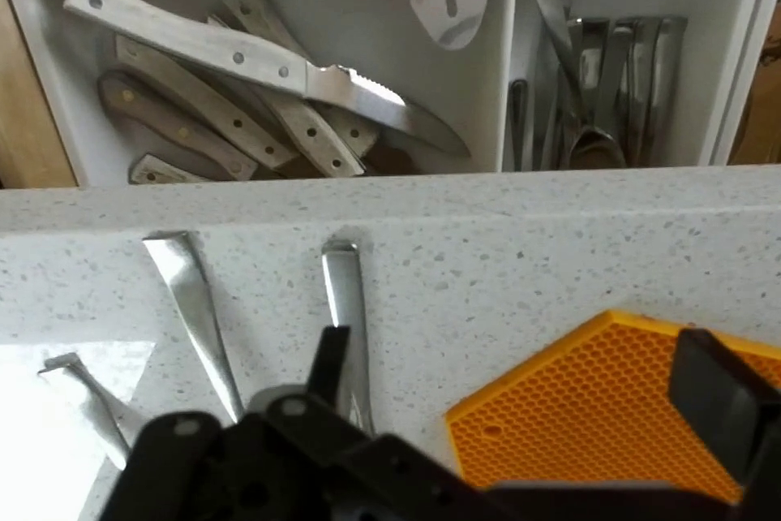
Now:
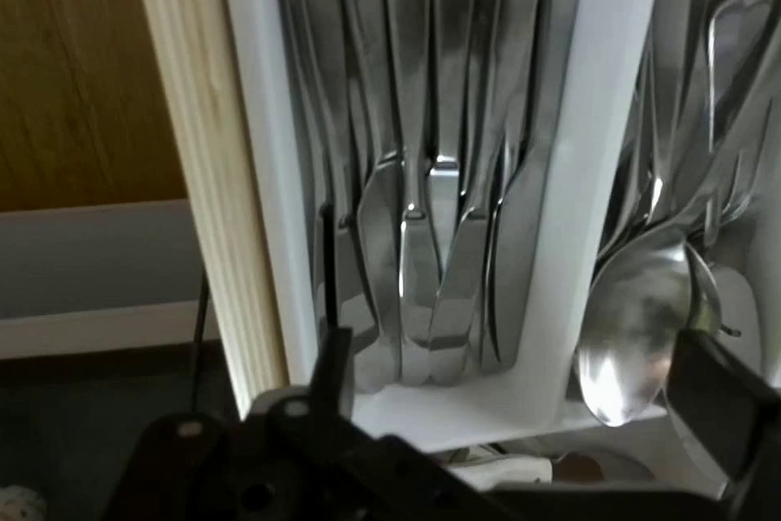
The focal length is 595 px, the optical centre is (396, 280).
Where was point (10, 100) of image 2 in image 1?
out of view
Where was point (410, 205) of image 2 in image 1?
out of view
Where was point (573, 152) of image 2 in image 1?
out of view
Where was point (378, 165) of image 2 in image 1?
out of view
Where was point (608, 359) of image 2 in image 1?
out of view
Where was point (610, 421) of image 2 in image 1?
out of view
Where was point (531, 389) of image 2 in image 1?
out of view
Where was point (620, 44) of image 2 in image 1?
out of view
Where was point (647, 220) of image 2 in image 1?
out of view
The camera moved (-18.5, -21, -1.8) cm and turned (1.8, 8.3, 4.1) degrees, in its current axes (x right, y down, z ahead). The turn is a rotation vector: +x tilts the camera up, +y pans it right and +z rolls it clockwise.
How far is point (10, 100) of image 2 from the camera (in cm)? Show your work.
Same point in image 1: out of view, so can't triangulate
Depth: about 84.4 cm
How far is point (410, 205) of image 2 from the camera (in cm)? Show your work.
Same point in image 1: out of view, so can't triangulate
Depth: about 23.3 cm
